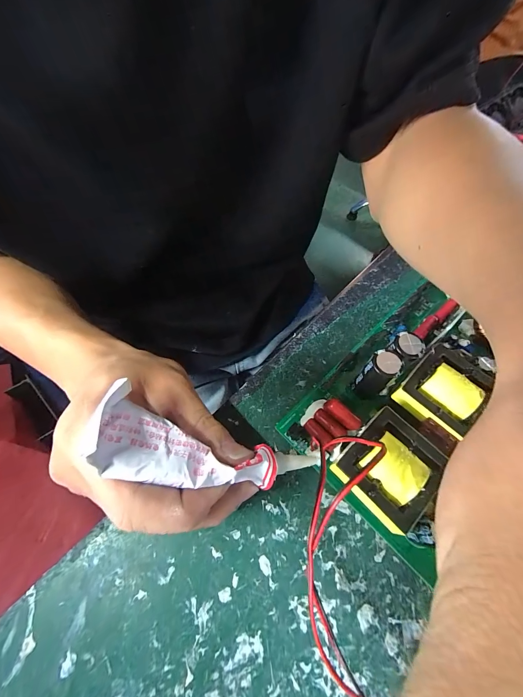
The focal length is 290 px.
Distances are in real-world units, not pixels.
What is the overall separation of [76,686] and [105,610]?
0.090 feet

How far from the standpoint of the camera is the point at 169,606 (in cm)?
14.5

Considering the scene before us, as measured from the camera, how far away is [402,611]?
145mm

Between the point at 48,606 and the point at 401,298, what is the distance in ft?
0.98

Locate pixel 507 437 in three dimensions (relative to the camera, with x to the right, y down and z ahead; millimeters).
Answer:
(54, 20, 64)

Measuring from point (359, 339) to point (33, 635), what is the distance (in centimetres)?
25.0

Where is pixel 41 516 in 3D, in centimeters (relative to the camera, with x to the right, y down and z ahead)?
(-43.5, 33.3, 57.0)

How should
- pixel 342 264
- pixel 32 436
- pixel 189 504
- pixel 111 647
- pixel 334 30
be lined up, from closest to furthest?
1. pixel 189 504
2. pixel 111 647
3. pixel 334 30
4. pixel 32 436
5. pixel 342 264

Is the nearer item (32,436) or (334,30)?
(334,30)

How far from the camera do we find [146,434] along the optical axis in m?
0.12

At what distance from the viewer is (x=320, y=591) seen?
0.15 metres

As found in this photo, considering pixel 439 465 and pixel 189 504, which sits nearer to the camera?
pixel 189 504

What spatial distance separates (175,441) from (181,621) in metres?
0.10

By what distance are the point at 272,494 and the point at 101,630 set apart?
10.3cm

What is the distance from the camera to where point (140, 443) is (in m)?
0.12

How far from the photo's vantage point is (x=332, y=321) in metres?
0.23

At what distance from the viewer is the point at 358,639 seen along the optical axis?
140 millimetres

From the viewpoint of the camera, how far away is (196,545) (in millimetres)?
158

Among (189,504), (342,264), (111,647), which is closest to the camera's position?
(189,504)

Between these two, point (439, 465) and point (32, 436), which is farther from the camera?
point (32, 436)

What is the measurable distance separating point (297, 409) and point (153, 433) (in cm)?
9.8

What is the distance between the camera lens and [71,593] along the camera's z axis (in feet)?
0.48

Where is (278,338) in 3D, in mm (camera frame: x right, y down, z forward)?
(23, -13, 398)
